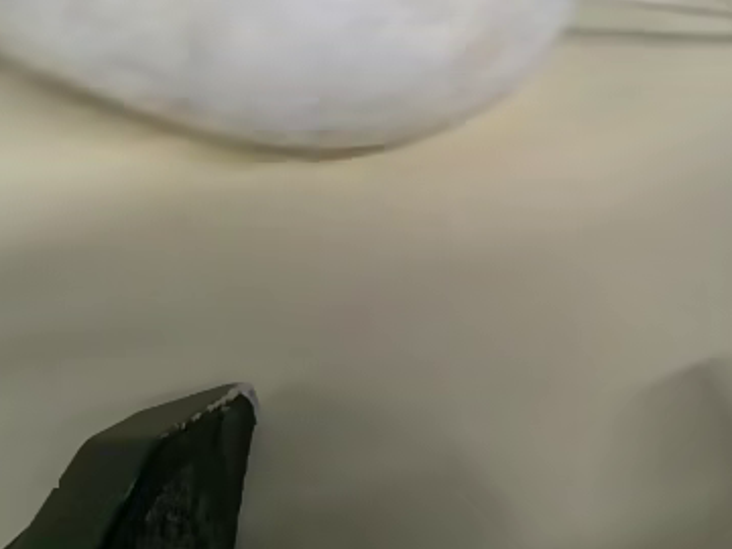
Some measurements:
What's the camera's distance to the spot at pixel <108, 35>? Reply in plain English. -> Measured from the camera, the spot at pixel <108, 35> is 10.8 centimetres away.
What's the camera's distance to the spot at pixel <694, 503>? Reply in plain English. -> Measured from the camera, the spot at pixel <694, 503> is 10.2 centimetres away.
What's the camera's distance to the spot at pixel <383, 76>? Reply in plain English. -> Measured from the camera, the spot at pixel <383, 76> is 11.4 centimetres away.
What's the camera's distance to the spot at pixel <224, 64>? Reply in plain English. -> Measured from the camera, the spot at pixel <224, 64> is 10.9 centimetres away.
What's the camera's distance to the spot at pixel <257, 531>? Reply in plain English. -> Measured from the camera, the spot at pixel <257, 531> is 9.7 centimetres away.
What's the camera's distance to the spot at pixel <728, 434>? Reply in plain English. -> Measured from the camera, the spot at pixel <728, 434> is 10.9 centimetres away.
